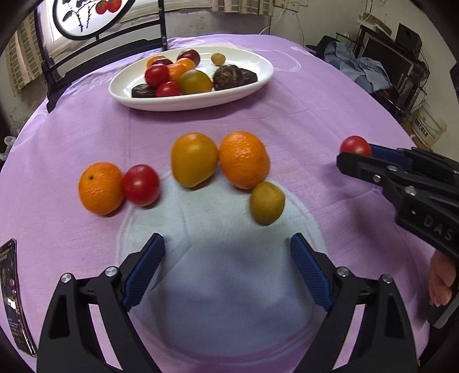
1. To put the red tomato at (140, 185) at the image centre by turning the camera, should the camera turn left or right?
left
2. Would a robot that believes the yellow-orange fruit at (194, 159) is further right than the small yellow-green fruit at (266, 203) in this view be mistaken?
yes
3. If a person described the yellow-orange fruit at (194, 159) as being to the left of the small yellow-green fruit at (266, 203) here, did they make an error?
no
